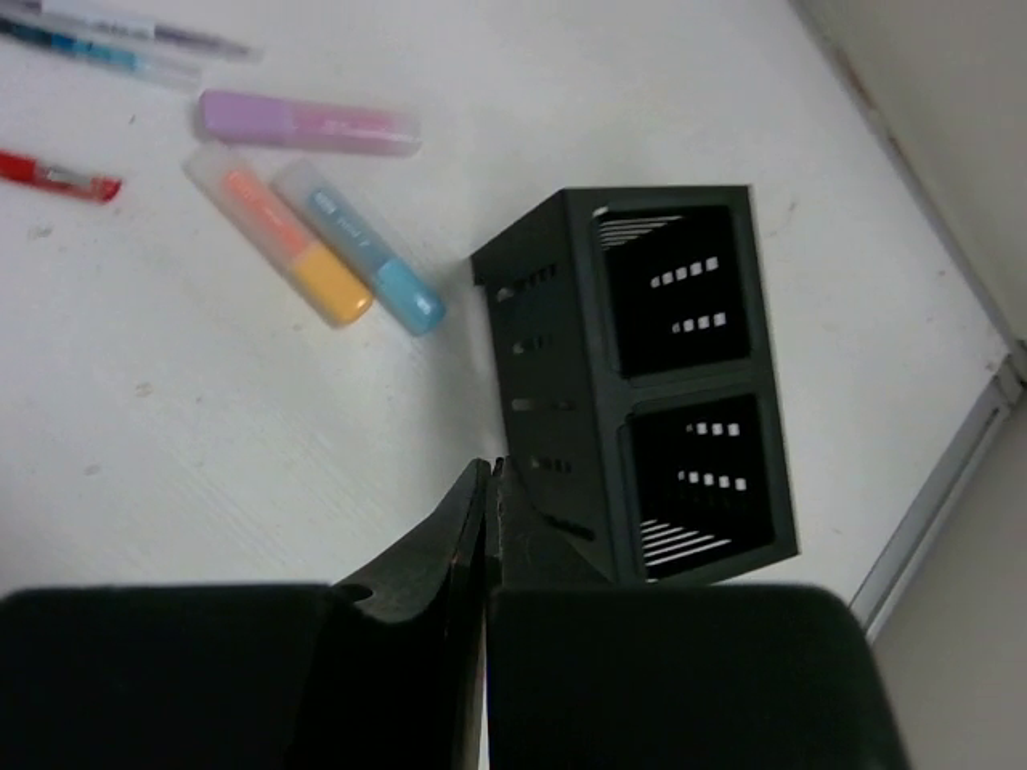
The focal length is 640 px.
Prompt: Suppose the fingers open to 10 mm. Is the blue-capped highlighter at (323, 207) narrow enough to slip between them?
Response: No.

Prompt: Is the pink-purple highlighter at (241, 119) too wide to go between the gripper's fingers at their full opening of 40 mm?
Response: No.

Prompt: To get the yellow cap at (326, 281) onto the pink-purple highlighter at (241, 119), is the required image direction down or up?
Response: Up.

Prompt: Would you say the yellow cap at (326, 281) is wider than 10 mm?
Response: Yes.

